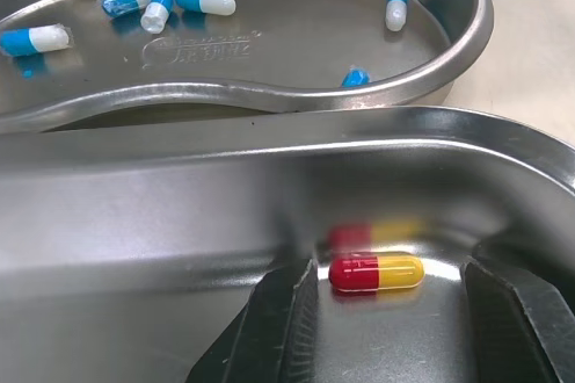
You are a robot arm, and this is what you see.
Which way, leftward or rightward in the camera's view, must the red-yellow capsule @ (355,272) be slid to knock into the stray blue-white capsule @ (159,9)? Leftward.
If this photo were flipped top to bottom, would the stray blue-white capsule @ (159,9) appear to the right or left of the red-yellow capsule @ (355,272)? Left.
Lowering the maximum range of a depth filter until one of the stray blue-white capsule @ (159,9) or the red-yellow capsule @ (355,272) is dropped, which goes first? The stray blue-white capsule.
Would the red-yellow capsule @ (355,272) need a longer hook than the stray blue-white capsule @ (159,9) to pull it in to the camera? No.
